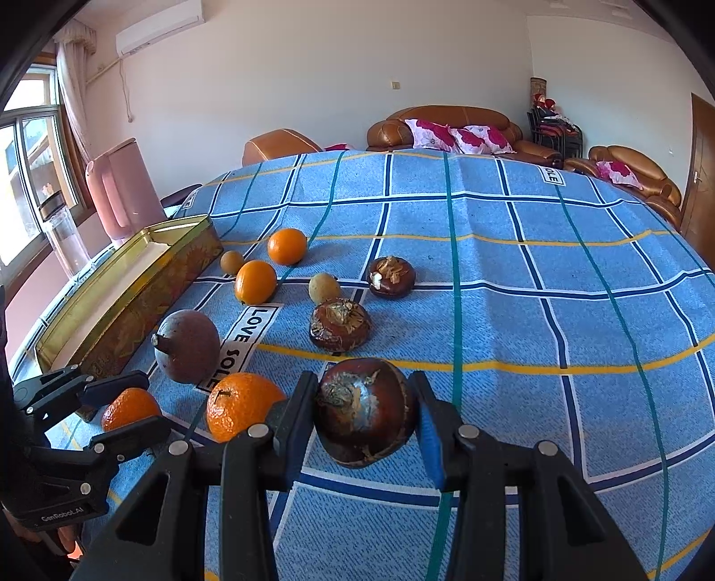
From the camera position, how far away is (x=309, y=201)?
0.36m

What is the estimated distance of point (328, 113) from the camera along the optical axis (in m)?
2.09

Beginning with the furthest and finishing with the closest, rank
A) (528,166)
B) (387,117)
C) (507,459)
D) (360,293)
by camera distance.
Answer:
1. (387,117)
2. (528,166)
3. (360,293)
4. (507,459)

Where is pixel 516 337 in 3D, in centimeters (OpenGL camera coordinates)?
(10.5, -2.0, -16.4)

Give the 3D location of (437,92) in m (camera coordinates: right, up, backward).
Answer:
(0.841, 2.370, -2.240)

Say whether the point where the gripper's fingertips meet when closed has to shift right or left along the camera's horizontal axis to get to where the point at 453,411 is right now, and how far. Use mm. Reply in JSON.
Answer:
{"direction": "right", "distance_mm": 32}

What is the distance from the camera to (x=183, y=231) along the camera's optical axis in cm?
33.3

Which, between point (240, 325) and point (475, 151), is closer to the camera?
point (240, 325)

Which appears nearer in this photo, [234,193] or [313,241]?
[313,241]

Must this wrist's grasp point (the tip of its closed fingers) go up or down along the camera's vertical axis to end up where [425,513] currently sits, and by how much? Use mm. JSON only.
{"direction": "down", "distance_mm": 58}

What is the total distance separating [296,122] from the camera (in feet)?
6.69

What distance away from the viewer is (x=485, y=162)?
12.08 inches

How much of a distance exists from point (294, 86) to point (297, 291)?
257.3cm

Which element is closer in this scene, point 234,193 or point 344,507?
point 344,507

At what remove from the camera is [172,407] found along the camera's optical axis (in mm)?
154

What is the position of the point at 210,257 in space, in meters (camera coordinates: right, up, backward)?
(-0.188, 0.063, -0.303)

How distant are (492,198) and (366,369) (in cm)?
29.3

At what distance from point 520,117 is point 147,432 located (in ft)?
14.60

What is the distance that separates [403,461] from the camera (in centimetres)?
12.1

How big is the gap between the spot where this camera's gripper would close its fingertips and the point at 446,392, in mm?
52

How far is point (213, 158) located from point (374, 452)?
265.4 cm

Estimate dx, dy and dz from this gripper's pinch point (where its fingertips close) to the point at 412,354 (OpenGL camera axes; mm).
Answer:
(32, 7, -41)

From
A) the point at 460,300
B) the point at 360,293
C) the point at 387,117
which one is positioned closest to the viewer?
the point at 460,300

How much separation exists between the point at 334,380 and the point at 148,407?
4.96 inches

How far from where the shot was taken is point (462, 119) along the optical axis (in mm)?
2246

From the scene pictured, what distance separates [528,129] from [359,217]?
428.8cm

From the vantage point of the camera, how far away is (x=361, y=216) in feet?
1.07
